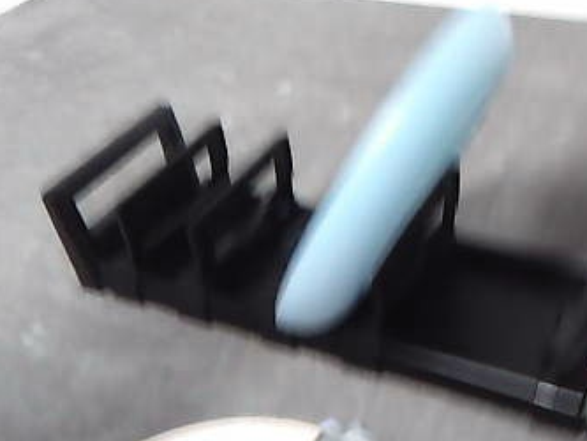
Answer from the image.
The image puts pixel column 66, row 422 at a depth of 0.44 m.
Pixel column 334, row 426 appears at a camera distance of 0.40 m.
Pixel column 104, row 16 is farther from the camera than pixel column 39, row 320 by 0.40 m.
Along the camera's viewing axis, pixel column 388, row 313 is 0.42 m out.
